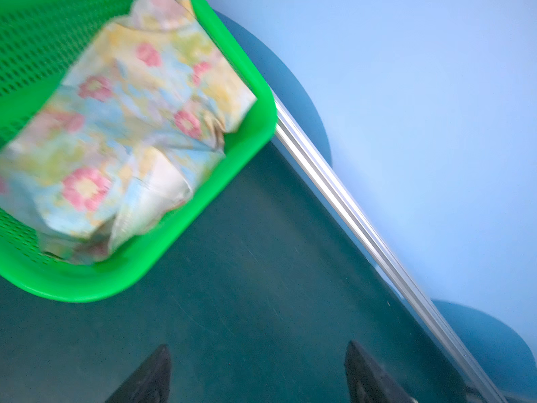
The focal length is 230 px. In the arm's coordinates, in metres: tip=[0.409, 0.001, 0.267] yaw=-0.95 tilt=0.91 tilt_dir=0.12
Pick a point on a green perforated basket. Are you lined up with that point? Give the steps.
Green perforated basket: at (11, 43)
Spot straight below the gripper: (154, 309)
Offset right in the picture ≈ -0.178 m
Offset up in the picture ≈ 0.253 m
Picture right, in the arm's axes = (cos(yaw), sin(yaw)) = (cos(-0.95), sin(-0.95)) = (0.582, -0.813)
Picture up, in the arm's axes = (-sin(yaw), cos(yaw)) = (0.813, 0.582)
Move = offset right × picture right + offset up × picture up = -0.178 × (0.582, -0.813) + 0.253 × (0.813, 0.582) = (0.102, 0.292) m
New position = tip + move = (0.409, 0.001) + (0.102, 0.292) = (0.511, 0.293) m
Distance to move = √(0.102² + 0.292²) = 0.309 m
Lined up (within 0.02 m)? 0.309 ≥ 0.02, so no
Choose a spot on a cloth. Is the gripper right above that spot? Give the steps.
Cloth: at (113, 155)
Spot straight below the gripper: (154, 309)
Offset right in the picture ≈ -0.074 m
Offset up in the picture ≈ 0.160 m
Picture right, in the arm's axes = (cos(yaw), sin(yaw)) = (cos(-0.95), sin(-0.95)) = (0.582, -0.813)
Picture up, in the arm's axes = (-sin(yaw), cos(yaw)) = (0.813, 0.582)
Move = offset right × picture right + offset up × picture up = -0.074 × (0.582, -0.813) + 0.160 × (0.813, 0.582) = (0.087, 0.153) m
New position = tip + move = (0.409, 0.001) + (0.087, 0.153) = (0.496, 0.154) m
Distance to move = √(0.087² + 0.153²) = 0.176 m
Lined up (within 0.02 m)? 0.176 ≥ 0.02, so no
